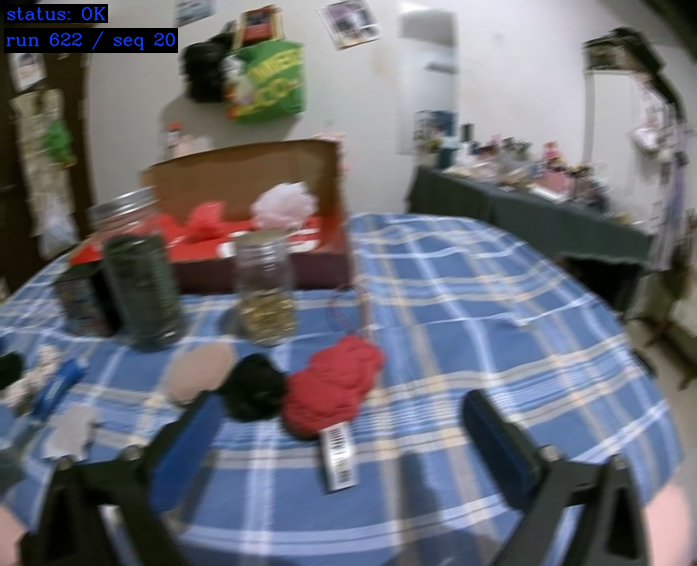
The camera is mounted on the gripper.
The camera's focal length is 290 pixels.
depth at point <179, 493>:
0.056 metres
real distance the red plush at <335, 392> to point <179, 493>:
0.094 metres
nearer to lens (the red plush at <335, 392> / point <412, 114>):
the red plush at <335, 392>
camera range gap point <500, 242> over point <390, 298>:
0.128 metres
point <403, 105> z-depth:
1.175 metres
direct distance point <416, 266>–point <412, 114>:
1.200 metres
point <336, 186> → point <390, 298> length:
0.248 metres
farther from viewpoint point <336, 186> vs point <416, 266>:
point <336, 186>
